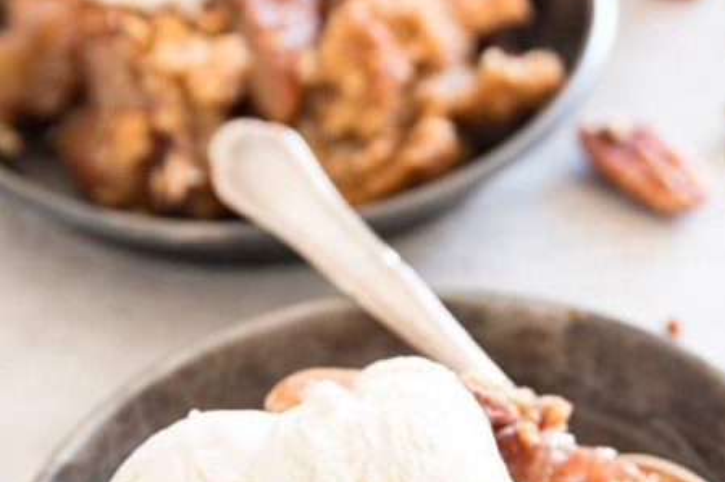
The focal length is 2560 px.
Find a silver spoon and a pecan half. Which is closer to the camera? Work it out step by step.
Silver spoon: at (385, 279), depth ≈ 49.4 cm
Pecan half: at (645, 166), depth ≈ 58.1 cm
Comparison: 49.4 < 58.1
Closer: silver spoon
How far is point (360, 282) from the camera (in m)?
0.498
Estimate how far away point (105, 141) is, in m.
0.561
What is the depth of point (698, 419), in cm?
48.8
